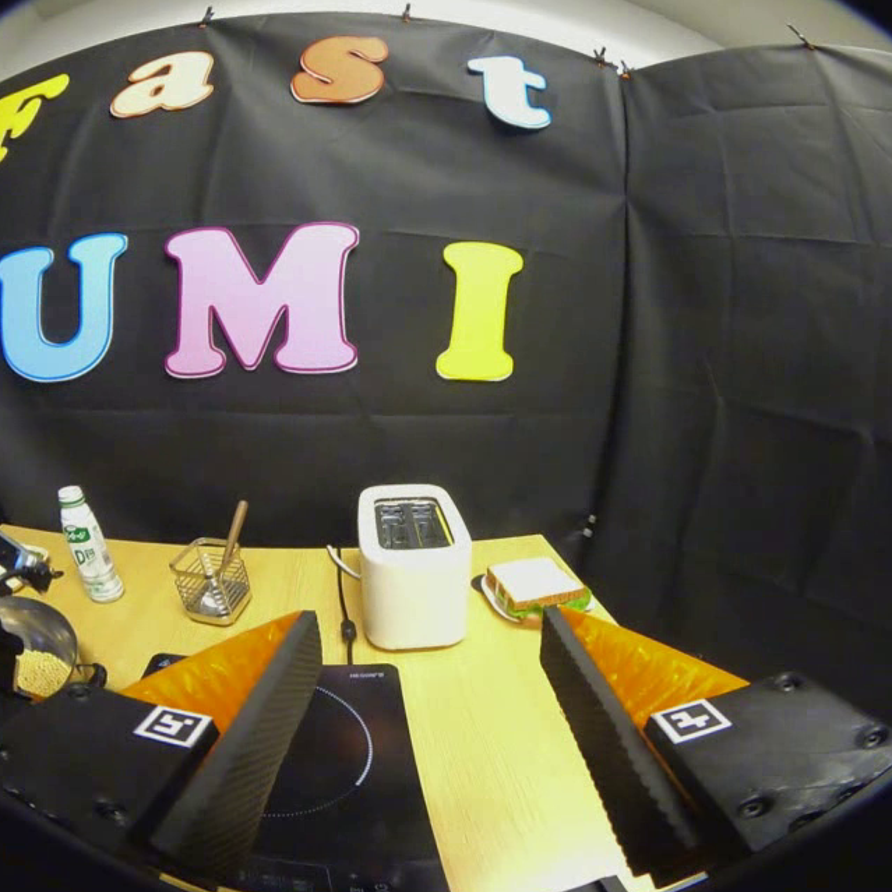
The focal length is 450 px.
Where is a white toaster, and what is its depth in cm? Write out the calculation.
Position in the image: (411, 524)
Opposite edges: (361, 569), (471, 563)
Size in the image = sqrt((471 - 361)^2 + (569 - 563)^2) = 110 px
Real size ≈ 11.8 cm
Depth = focal length * real size / size in the image = 450 * 11.8 / 110 = 48.3 cm
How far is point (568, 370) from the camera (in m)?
0.943
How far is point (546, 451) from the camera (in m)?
0.973
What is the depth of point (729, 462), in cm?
72.4
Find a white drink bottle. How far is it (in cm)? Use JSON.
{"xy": [83, 531], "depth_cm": 47.0}
